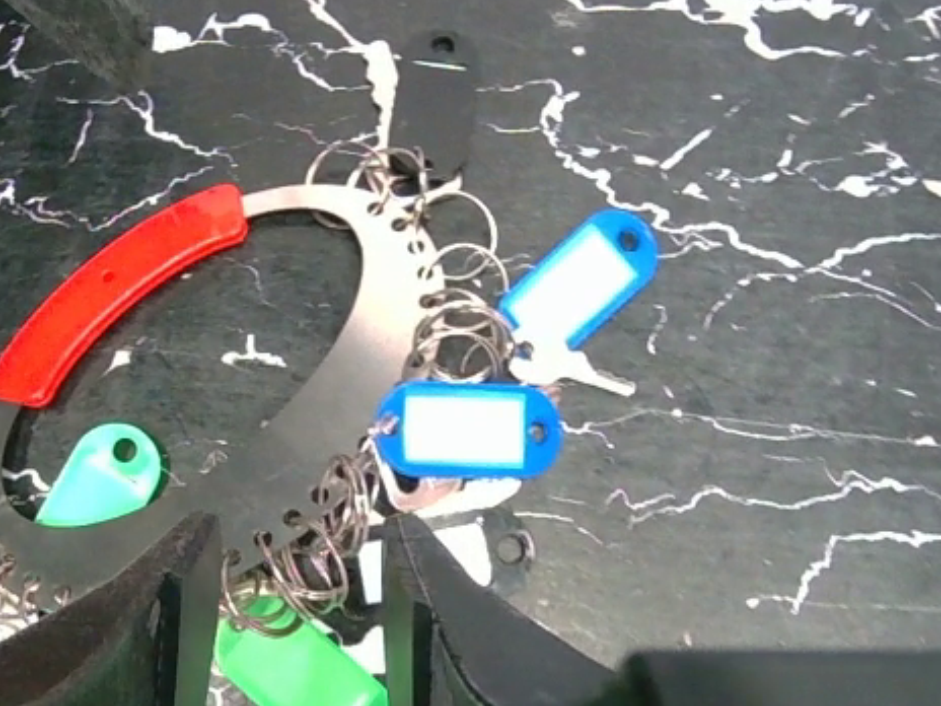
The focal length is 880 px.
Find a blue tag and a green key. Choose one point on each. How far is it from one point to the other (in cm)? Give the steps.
Blue tag: pixel (457, 429), depth: about 20.2 cm
Green key: pixel (295, 672), depth: about 20.1 cm
Offset in the image plane: about 6.7 cm
Depth offset = 20.2 - 20.1 = 0.1 cm
Straight-line distance = sqrt(offset in the image plane^2 + depth offset^2) = sqrt(6.7^2 + 0.1^2) = 6.7 cm
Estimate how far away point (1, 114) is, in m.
0.250
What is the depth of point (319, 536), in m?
0.206
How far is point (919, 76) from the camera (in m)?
0.235
